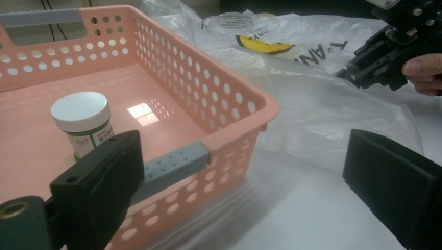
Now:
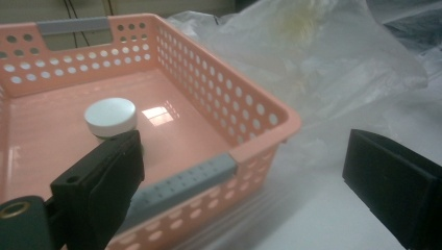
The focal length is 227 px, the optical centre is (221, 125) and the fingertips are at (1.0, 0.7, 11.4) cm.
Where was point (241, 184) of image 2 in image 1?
[221, 176]
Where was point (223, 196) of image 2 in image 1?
[202, 189]
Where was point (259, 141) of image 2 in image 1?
[234, 128]
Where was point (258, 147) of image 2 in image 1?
[233, 134]
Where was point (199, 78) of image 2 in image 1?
[178, 70]
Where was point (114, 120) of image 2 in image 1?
[84, 114]
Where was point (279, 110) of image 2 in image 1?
[257, 97]
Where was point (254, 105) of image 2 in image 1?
[232, 94]
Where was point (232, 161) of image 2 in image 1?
[205, 150]
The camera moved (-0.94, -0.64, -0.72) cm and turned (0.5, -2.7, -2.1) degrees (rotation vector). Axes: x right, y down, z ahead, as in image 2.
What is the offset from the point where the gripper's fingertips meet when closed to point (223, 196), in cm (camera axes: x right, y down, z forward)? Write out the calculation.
Match in image 1: (202, 189)
Lens distortion: small
Corrected for the turn = (202, 189) rotated by (-0.5, 2.7, 2.1) degrees = (210, 190)
Shift in x = 210 − 223 = -13 px
Pixels from centre = 210 − 221 = -11 px
Depth = (focal length × move right − pixels from centre × move ahead) ÷ shift = (227 × (-0.94) − (-11) × (-0.72)) ÷ (-13) = (-213.38 − 7.92) ÷ (-13) = -221.3 ÷ (-13) = 17.0 cm
Right of the camera = (x − centre x) × depth ÷ focal length = (223 − 221) × 17.0 ÷ 227 = 0.1 cm
Down from the camera = (y − centre y) × depth ÷ focal length = (196 − 125) × 17.0 ÷ 227 = 5.3 cm
From the fingertips = (right, down, depth) − fingertips = (0.1, 5.3, 17.0) − (1.0, 0.7, 11.4) = (-0.9, 4.6, 5.6) cm
If I closed now, would that point be between the fingertips? no
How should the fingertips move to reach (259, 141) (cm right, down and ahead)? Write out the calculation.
Match in image 1: (234, 128)
Lens distortion: small
Corrected for the turn = (234, 128) rotated by (-0.5, 2.7, 2.1) degrees = (245, 131)
Shift in x = 245 − 259 = -14 px
Pixels from centre = 245 − 221 = 24 px
Depth = (focal length × move right − pixels from centre × move ahead) ÷ shift = (227 × (-0.94) − 24 × (-0.72)) ÷ (-14) = (-213.38 − (-17.28)) ÷ (-14) = -196.1 ÷ (-14) = 14.0 cm
Right of the camera = (x − centre x) × depth ÷ focal length = (259 − 221) × 14.0 ÷ 227 = 2.3 cm
Down from the camera = (y − centre y) × depth ÷ focal length = (141 − 125) × 14.0 ÷ 227 = 1.0 cm
From the fingertips = (right, down, depth) − fingertips = (2.3, 1.0, 14.0) − (1.0, 0.7, 11.4) = (1.3, 0.3, 2.6) cm
If I closed now, would that point be between the fingertips? no
